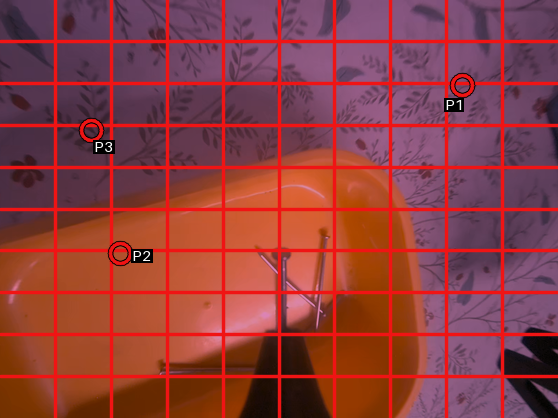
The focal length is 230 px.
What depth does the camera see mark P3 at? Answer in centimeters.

About 14.1 cm

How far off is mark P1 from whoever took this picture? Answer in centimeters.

About 18.9 cm

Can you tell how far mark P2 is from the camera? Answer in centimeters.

About 14.9 cm

